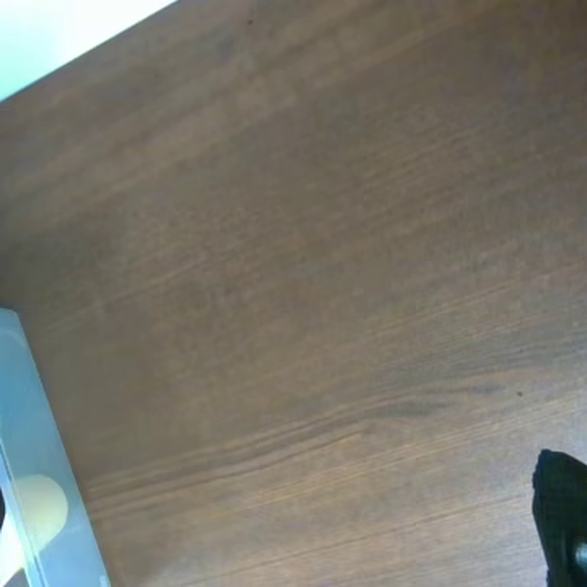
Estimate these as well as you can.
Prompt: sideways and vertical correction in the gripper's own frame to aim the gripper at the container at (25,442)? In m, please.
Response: left: 0.189 m and down: 0.219 m

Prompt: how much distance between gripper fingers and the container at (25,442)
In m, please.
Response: 0.393 m

